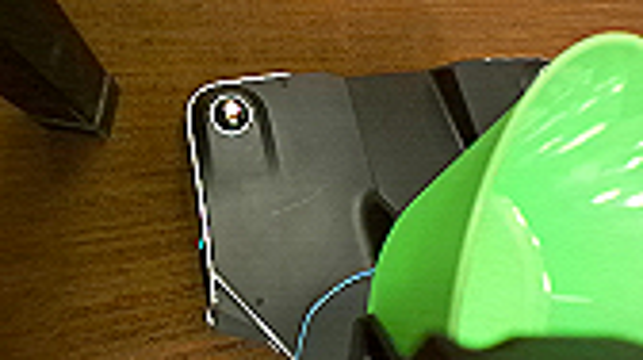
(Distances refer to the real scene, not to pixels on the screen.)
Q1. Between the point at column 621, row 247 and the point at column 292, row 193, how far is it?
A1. 33.6 cm

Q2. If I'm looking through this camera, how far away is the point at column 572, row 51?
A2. 12.4 cm

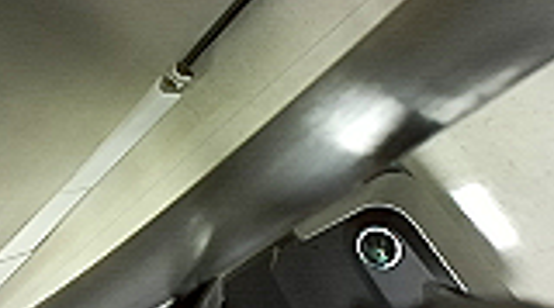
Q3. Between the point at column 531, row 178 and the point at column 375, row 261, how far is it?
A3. 37.9 cm

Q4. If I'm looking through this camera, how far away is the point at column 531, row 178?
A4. 56.2 cm

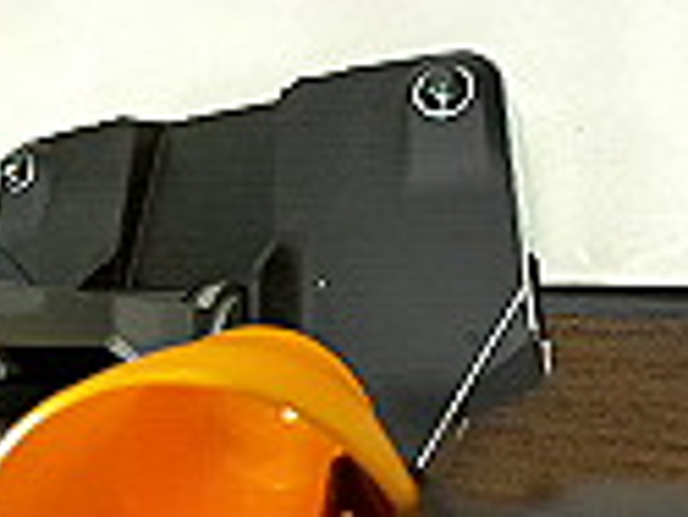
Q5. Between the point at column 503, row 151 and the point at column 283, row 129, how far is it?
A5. 21.7 cm

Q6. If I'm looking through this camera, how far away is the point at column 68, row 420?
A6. 11.4 cm

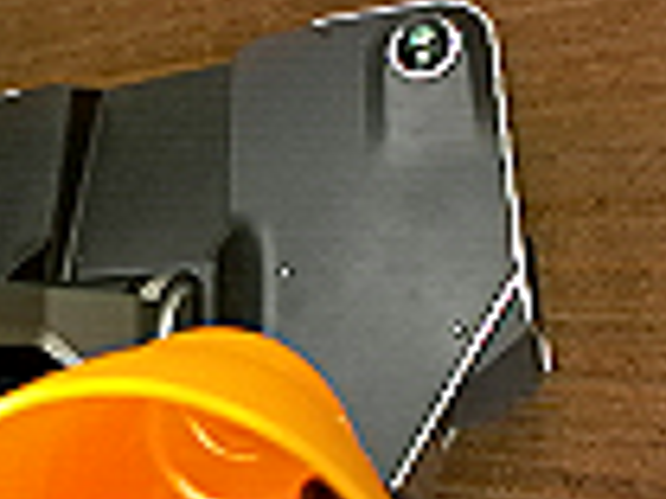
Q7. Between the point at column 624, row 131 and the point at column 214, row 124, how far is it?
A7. 40.0 cm

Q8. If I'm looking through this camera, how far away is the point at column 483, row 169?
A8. 45.3 cm

